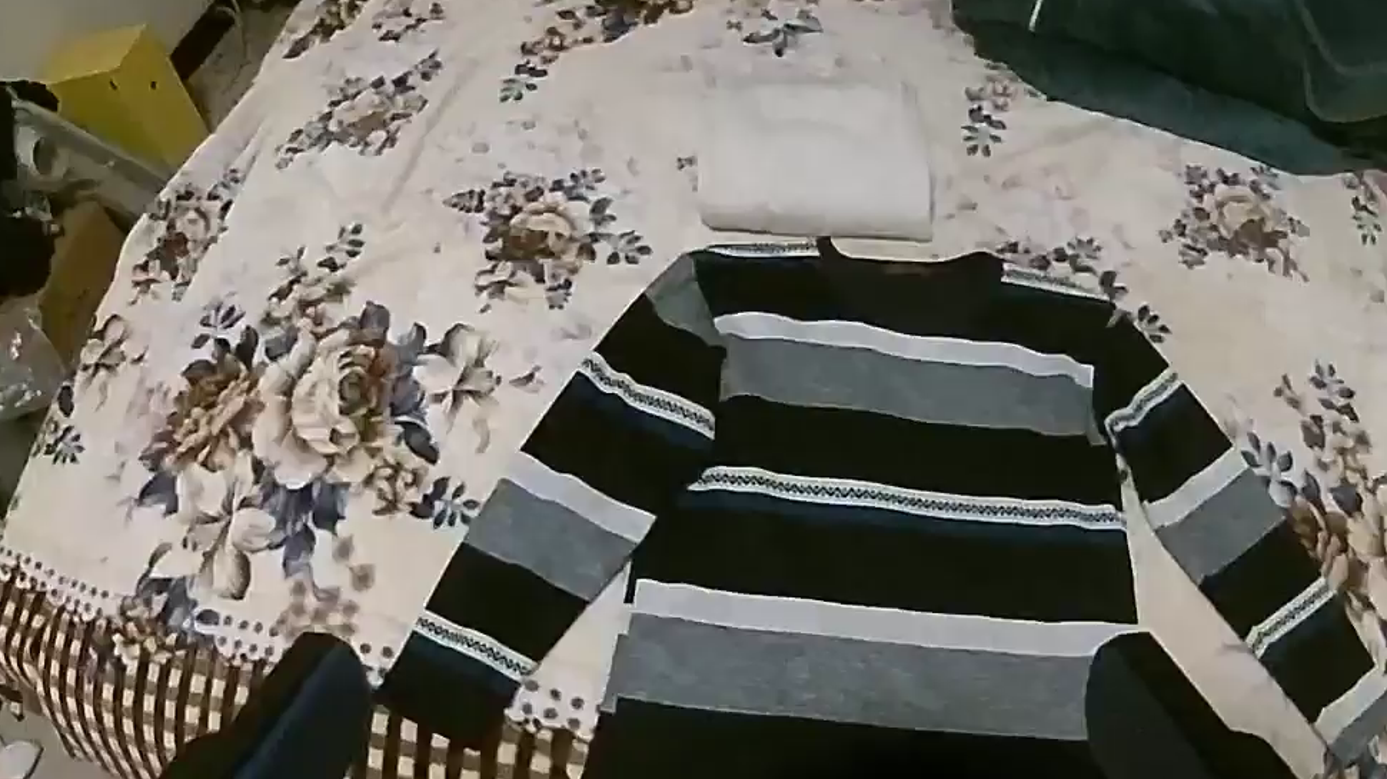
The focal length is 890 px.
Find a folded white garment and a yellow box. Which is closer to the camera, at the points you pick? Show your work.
Folded white garment: at (812, 162), depth: about 90.7 cm
Yellow box: at (123, 90), depth: about 140.6 cm
Depths: 90.7 < 140.6
Answer: folded white garment
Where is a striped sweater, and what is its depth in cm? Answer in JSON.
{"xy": [888, 529], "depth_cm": 76.1}
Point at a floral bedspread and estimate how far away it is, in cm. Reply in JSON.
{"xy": [373, 212], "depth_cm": 95.1}
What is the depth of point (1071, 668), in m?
0.697
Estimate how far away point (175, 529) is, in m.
0.750
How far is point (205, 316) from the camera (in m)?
0.891
